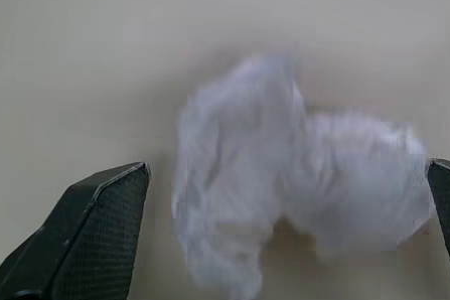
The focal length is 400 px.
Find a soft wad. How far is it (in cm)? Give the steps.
Position in the image: (293, 184)
Edge pixels: (173, 213), (393, 123)
Apparent span = √((393 − 173)² + (213 − 123)²) = 238 px
Physical span ≈ 5.8 cm
Depth = focal length × physical span ÷ apparent span = 400 × 5.8 ÷ 238 = 9.7 cm
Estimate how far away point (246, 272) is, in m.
0.089
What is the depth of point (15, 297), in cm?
5.5
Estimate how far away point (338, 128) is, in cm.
9.7
